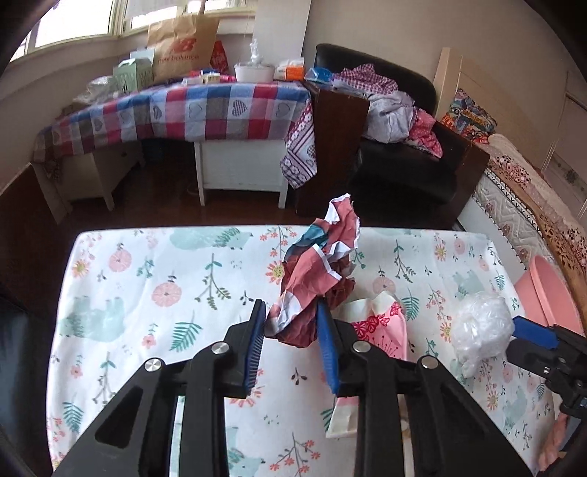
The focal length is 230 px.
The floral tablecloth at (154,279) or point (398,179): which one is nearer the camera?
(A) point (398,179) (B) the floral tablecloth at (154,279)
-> B
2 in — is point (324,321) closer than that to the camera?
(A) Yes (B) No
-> B
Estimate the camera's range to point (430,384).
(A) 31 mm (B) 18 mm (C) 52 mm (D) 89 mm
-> C
